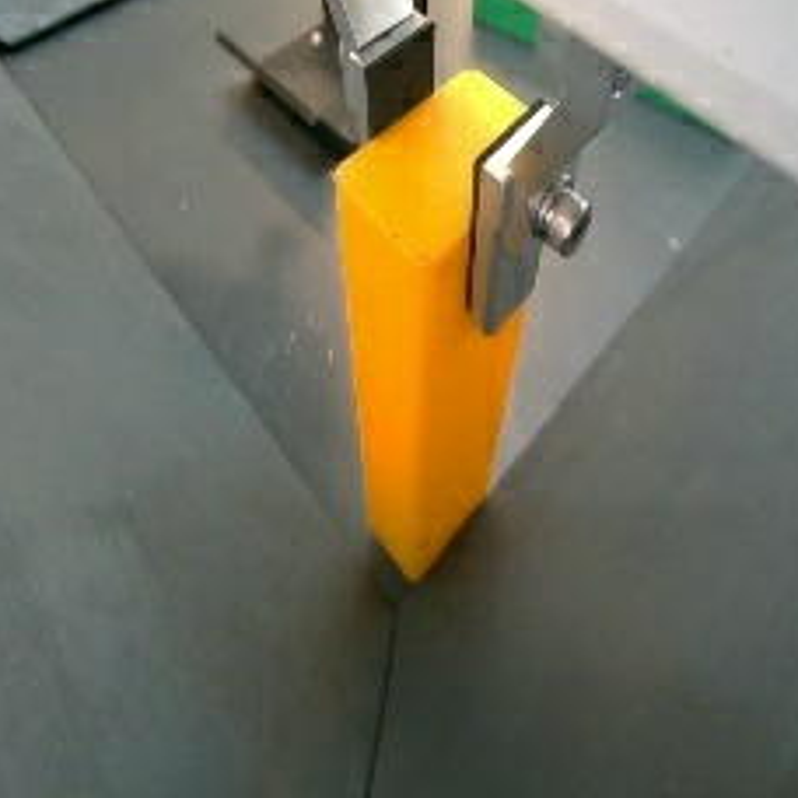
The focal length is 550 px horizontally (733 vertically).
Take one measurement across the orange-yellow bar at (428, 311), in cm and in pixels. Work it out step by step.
Physical size ~ 15.0 cm
Opposite edges: (428, 99), (428, 565)
Apparent size = 565 - 99 = 466 px
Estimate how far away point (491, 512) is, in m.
0.241
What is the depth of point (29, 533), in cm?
16.3
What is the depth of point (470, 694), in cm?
16.7
